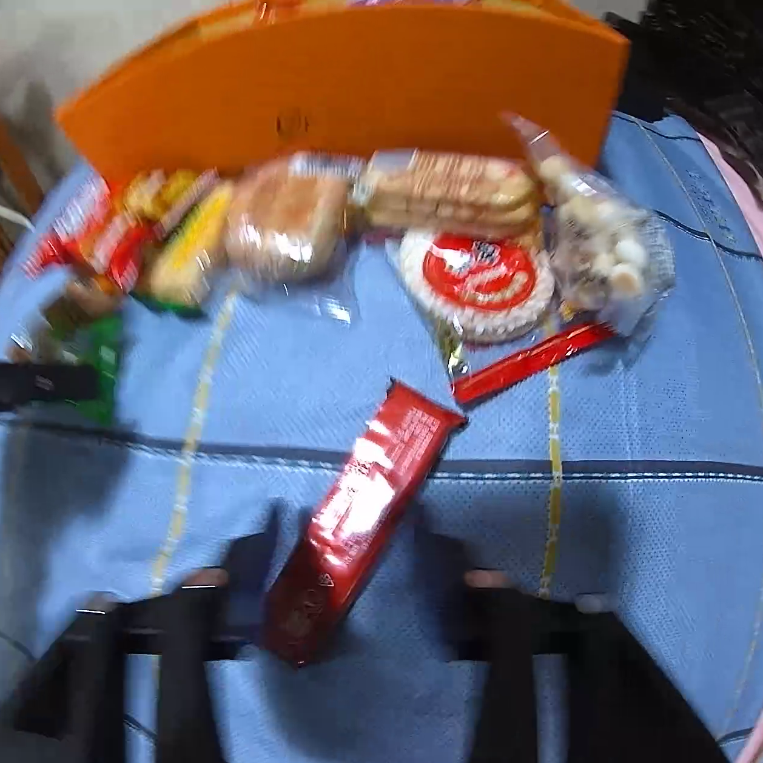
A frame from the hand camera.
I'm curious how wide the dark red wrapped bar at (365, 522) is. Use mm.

About 27 millimetres

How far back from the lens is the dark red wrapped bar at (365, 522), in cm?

About 12.3 centimetres

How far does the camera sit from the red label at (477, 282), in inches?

About 5.4 inches

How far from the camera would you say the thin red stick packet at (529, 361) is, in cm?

About 13.2 centimetres

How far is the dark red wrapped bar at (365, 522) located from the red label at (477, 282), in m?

About 0.102 metres

